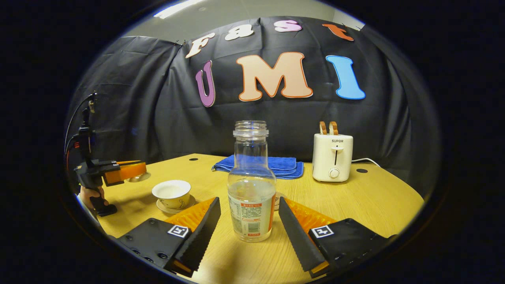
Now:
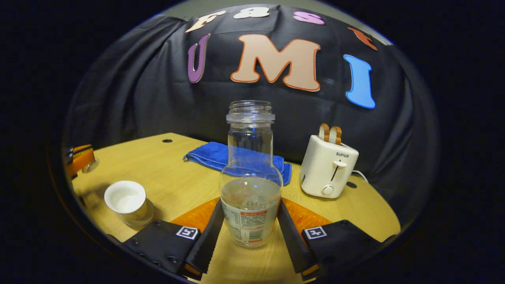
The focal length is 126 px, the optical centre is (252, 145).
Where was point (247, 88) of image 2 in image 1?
[254, 105]
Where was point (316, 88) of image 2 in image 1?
[309, 93]
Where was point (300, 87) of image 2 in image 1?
[297, 96]
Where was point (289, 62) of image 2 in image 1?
[283, 76]
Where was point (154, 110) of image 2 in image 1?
[175, 134]
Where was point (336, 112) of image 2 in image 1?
[332, 109]
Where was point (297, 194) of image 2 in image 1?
[310, 183]
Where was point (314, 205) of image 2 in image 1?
[327, 190]
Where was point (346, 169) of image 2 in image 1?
[344, 152]
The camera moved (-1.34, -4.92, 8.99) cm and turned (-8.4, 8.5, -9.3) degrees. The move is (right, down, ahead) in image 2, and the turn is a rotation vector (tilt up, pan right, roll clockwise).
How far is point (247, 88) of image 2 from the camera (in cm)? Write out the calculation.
In image 1: (254, 105)
Lens distortion: too large to triangulate
Depth ≈ 48.3 cm
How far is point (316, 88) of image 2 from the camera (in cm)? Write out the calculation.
In image 1: (309, 93)
Lens distortion: too large to triangulate
Depth ≈ 40.5 cm
